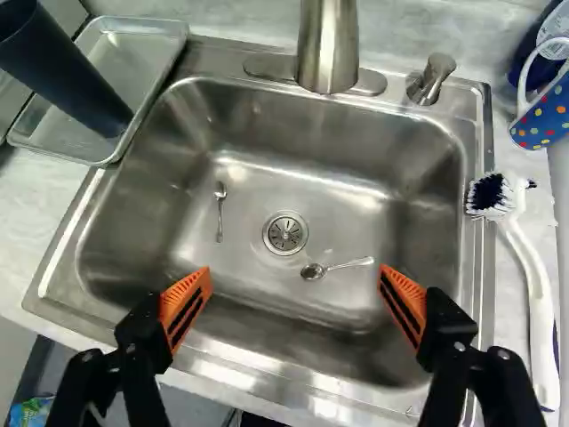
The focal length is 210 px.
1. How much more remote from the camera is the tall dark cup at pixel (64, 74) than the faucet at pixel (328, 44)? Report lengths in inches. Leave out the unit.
4.1
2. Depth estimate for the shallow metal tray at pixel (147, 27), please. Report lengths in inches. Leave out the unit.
16.5
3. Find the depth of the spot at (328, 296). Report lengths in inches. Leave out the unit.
19.2
